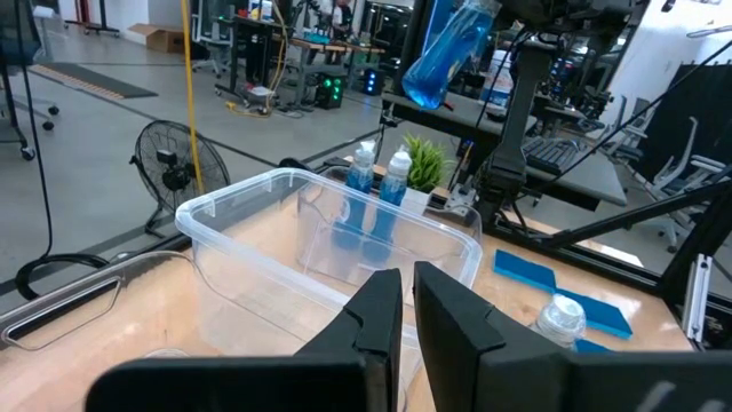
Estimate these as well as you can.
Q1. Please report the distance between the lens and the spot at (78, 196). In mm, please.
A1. 2025 mm

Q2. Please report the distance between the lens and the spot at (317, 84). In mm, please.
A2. 4887 mm

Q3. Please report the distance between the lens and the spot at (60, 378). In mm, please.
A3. 318 mm

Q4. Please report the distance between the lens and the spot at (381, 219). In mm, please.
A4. 436 mm

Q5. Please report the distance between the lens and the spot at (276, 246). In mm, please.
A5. 468 mm

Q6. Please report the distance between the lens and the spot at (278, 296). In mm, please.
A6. 303 mm

